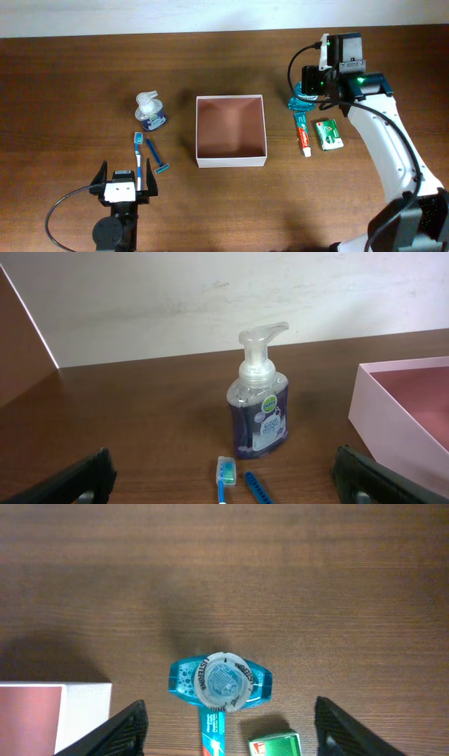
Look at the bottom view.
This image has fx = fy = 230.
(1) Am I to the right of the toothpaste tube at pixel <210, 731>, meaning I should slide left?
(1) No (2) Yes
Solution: (2) Yes
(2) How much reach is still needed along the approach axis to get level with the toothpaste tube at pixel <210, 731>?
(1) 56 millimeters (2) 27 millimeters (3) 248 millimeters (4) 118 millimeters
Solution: (4) 118 millimeters
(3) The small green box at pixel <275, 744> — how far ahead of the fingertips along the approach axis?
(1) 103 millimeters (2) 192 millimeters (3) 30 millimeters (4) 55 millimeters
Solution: (1) 103 millimeters
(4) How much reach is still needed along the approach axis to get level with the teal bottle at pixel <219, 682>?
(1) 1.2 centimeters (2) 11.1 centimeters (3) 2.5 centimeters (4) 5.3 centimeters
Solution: (3) 2.5 centimeters
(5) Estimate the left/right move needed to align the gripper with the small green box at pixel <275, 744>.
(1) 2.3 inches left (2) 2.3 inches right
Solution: (2) 2.3 inches right
